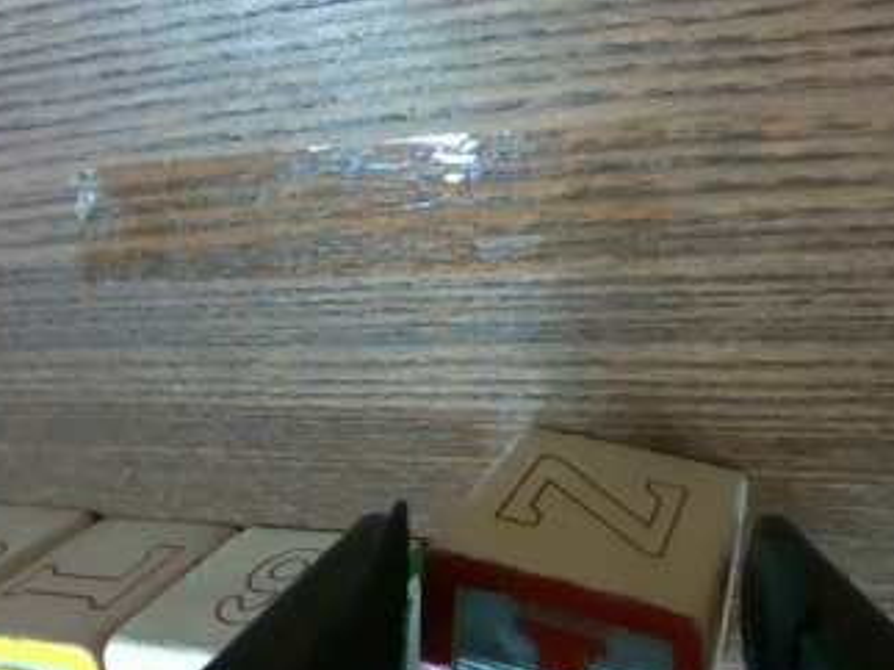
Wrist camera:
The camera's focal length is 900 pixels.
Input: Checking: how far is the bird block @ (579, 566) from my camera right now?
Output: Approximately 88 mm
